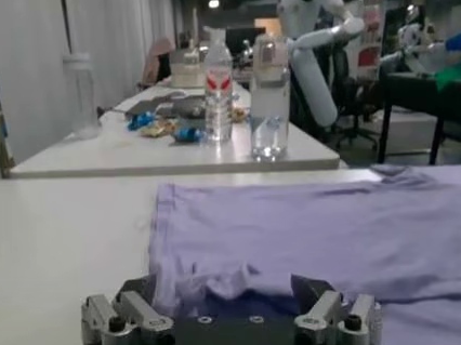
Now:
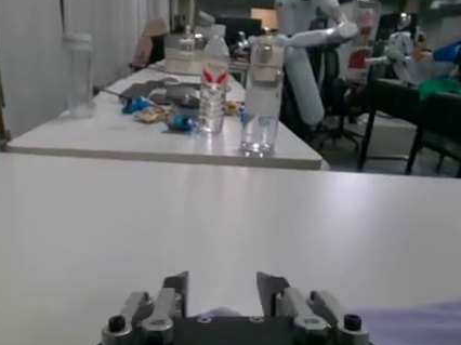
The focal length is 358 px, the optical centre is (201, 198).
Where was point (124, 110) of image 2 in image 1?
[130, 127]
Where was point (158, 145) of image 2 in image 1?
[166, 158]
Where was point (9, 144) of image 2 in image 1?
[12, 170]
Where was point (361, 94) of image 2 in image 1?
[375, 91]
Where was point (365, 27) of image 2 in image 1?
[371, 23]
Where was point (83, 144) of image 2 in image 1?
[87, 164]
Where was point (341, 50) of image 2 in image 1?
[349, 49]
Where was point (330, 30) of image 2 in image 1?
[336, 28]
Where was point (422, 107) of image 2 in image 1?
[441, 97]
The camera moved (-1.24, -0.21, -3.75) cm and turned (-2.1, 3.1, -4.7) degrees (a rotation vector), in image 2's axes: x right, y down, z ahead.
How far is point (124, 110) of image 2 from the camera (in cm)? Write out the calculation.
In image 1: (130, 127)
Lens distortion: small
Corrected for the turn = (130, 127) rotated by (2.1, -3.1, 4.7) degrees = (116, 106)
Shift in x = 116 - 124 = -8 px, too small to triangulate
Estimated depth ≈ 95.6 cm
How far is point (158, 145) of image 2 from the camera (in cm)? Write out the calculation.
In image 1: (166, 158)
Lens distortion: small
Corrected for the turn = (166, 158) rotated by (2.1, -3.1, 4.7) degrees = (150, 141)
Shift in x = 150 - 158 = -8 px, too small to triangulate
Estimated depth ≈ 68.8 cm
